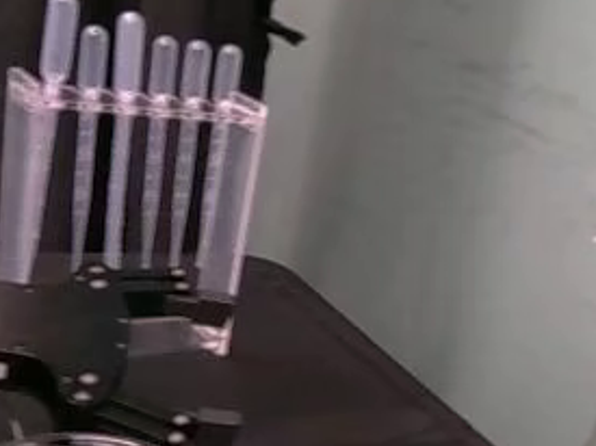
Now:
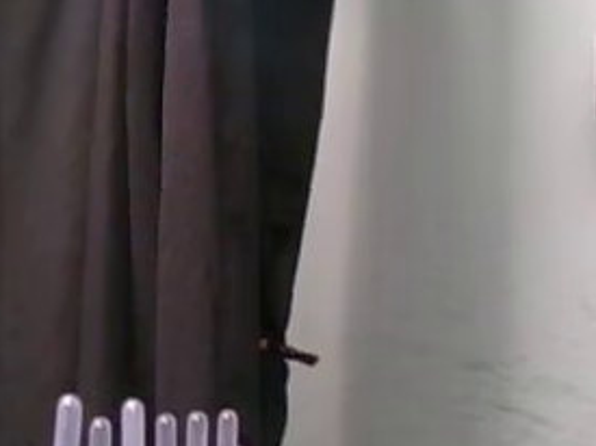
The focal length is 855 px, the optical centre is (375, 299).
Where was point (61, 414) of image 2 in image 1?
[53, 10]
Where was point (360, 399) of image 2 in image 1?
[341, 89]
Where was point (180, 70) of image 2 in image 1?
out of view
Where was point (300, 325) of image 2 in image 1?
[287, 1]
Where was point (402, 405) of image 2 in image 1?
[385, 101]
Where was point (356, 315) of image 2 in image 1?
out of view
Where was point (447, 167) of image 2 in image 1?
out of view
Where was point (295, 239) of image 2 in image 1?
out of view
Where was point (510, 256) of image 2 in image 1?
out of view
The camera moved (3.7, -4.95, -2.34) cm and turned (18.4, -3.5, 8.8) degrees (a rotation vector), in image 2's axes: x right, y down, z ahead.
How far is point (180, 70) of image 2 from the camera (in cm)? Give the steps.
In image 1: out of view, so can't triangulate
Depth ≈ 92.7 cm
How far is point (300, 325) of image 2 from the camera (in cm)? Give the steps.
In image 1: (287, 1)
Lens distortion: small
Corrected for the turn = (287, 1) rotated by (-18.4, 3.5, -8.8) degrees = (322, 298)
Parallax in y = 298 - 325 = -27 px
Pixels from centre = 298 - 299 = -1 px
Depth = (focal length * move down - pixels from centre * move ahead) / parallax = (855 * (-4.95) - (-1) * (-2.34)) / (-27) = (-4232.25 - 2.34) / (-27) = -4234.59 / (-27) = 156.8 cm
